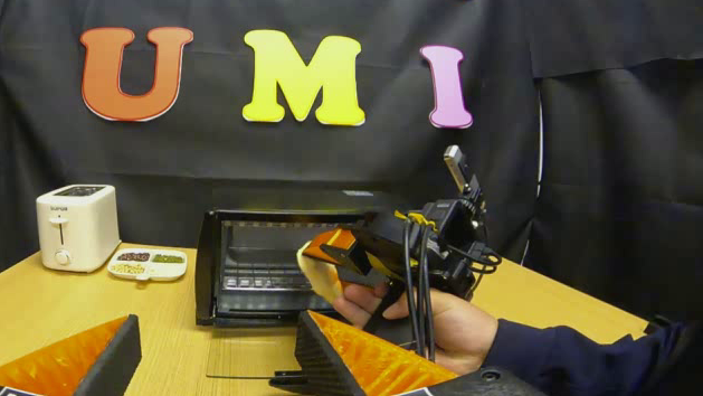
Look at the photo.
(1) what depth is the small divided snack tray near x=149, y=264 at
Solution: The depth is 531 mm.
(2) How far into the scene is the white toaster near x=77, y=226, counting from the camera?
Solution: Close to 442 mm.
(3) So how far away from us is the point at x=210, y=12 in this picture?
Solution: About 743 mm.
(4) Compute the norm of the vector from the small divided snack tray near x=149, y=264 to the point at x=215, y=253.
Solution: Close to 241 mm.
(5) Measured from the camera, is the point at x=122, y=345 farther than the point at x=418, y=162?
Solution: no
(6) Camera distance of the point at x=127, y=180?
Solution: About 719 mm from the camera.
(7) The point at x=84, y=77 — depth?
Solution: I'd say 636 mm.
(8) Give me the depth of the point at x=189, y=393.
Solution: I'd say 278 mm.
